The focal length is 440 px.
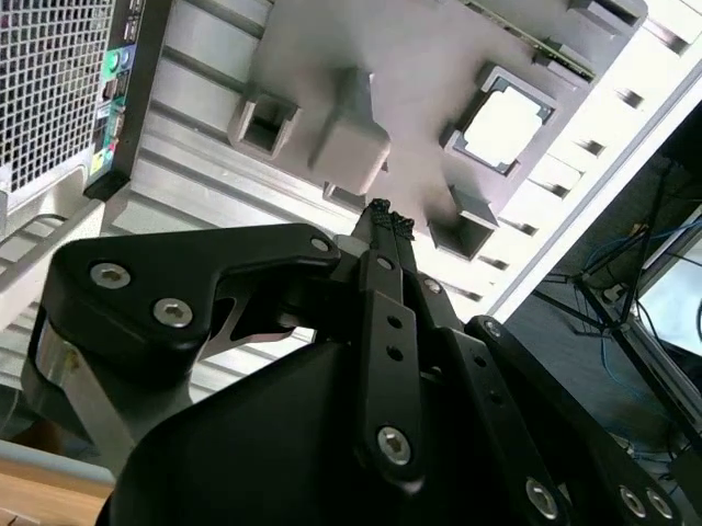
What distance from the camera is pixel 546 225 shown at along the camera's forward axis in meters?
0.365

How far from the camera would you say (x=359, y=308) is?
98 mm

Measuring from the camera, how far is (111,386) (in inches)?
2.70

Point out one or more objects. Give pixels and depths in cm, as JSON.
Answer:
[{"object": "cpu", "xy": [507, 125], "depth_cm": 29.9}]

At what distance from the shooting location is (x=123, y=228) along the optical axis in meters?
0.372

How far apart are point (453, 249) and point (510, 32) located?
0.495 feet

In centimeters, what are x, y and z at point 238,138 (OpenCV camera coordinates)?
(-7.2, -8.0, 28.2)

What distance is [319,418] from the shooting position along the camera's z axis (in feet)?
0.229

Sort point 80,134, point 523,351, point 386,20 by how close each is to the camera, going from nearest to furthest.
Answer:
1. point 523,351
2. point 80,134
3. point 386,20

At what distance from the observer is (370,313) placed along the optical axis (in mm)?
92

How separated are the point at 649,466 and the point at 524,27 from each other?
231.1 cm

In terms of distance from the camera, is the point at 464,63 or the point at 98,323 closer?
the point at 98,323

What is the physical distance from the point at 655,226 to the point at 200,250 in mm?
1475

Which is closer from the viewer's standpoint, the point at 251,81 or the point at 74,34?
the point at 74,34

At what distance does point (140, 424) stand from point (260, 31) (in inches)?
11.35

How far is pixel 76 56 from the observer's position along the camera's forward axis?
0.219 m

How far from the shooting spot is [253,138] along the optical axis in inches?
11.45

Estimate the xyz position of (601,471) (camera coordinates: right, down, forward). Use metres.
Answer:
(0.047, 0.040, 0.081)
